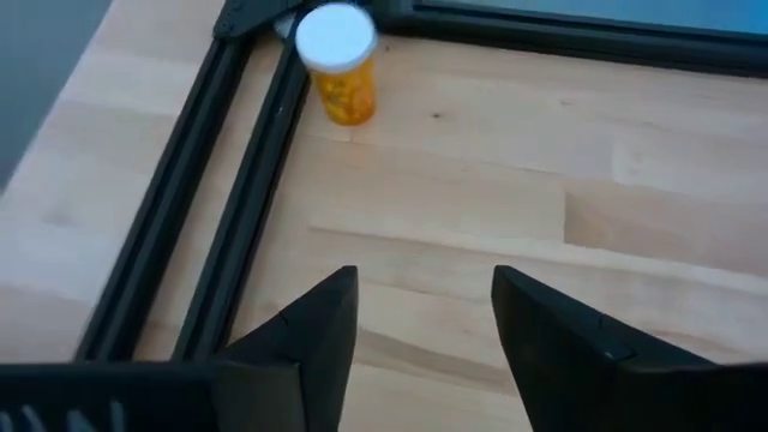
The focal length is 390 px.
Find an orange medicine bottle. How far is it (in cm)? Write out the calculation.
Pixel: (337, 30)
Edge pixels: (305, 64), (372, 64)
Span in pixels = 372 - 305 = 67 px
Actual span ~ 4.0 cm
Depth = focal length * actual span / span in pixels = 390 * 4.0 / 67 = 23.3 cm
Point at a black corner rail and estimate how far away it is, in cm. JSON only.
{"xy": [209, 319], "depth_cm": 22.5}
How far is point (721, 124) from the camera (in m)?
0.266
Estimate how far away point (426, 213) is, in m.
0.256
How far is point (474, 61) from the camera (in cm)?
29.5
